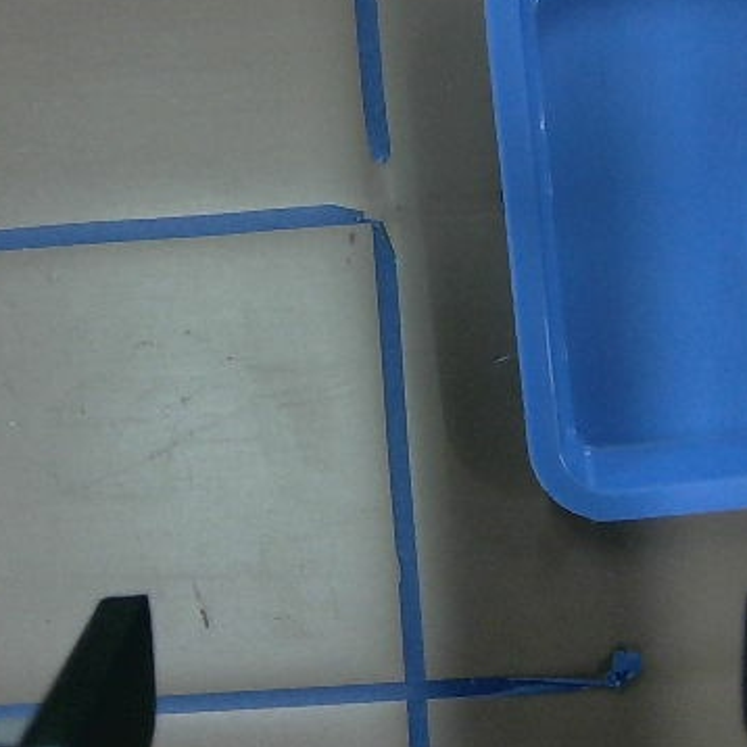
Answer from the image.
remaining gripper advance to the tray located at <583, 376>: 29.5 centimetres
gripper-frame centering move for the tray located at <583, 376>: 8.4 centimetres to the right, 3.1 centimetres down
